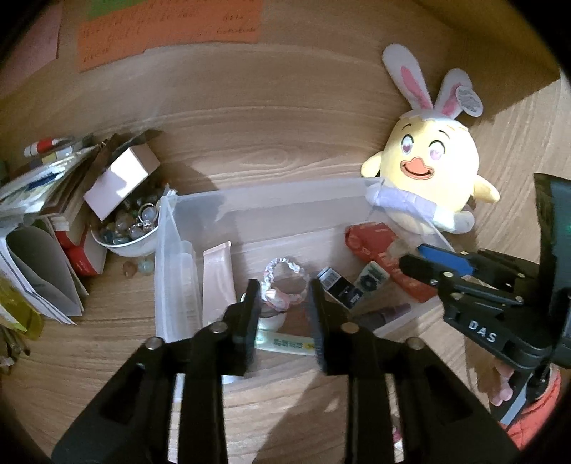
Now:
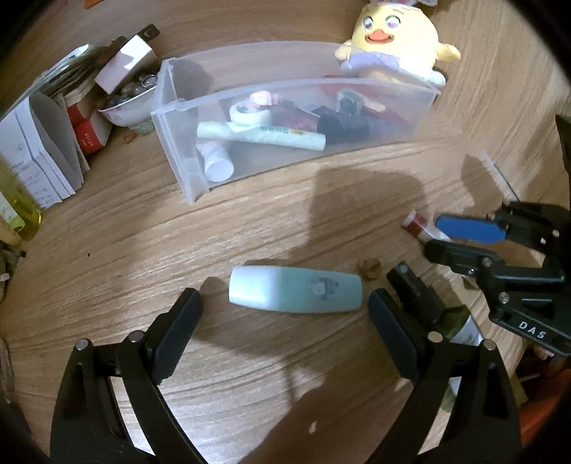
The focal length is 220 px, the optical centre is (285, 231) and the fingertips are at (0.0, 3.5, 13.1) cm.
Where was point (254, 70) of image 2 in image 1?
[273, 217]
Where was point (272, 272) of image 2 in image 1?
out of view
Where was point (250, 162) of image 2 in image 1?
[262, 371]
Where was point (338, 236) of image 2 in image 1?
[333, 441]
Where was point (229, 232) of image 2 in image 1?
[241, 435]
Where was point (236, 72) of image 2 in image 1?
[252, 219]
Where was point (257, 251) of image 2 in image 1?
[265, 452]
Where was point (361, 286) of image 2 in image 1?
out of view
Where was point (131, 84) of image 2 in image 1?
[126, 217]
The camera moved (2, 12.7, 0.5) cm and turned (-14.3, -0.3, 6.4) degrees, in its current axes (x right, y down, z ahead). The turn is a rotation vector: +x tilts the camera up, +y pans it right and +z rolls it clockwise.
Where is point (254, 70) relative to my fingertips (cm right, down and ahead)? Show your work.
Match in image 1: (273, 217)
Lens distortion: too large to triangulate
Depth by eye ≈ 21.8 cm
Right of the camera ≈ -3.8 cm
Down from the camera ≈ -19.9 cm
From the fingertips = (right, down, depth) − fingertips = (-3.8, -19.9, 21.8) − (0.0, 3.5, 13.1) = (-3.8, -23.4, 8.7) cm
Would the fingertips close on that exact spot? no
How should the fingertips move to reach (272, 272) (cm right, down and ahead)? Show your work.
Match in image 1: out of view, so can't triangulate
Depth by eye ≈ 11.4 cm
Right of the camera = (x − centre x) × depth / focal length = (272 − 285) × 11.4 / 220 = -0.7 cm
Down from the camera = (y − centre y) × depth / focal length = (272 − 231) × 11.4 / 220 = 2.1 cm
From the fingertips = (right, down, depth) − fingertips = (-0.7, 2.1, 11.4) − (0.0, 3.5, 13.1) = (-0.7, -1.4, -1.7) cm
Would the fingertips close on that exact spot? maybe
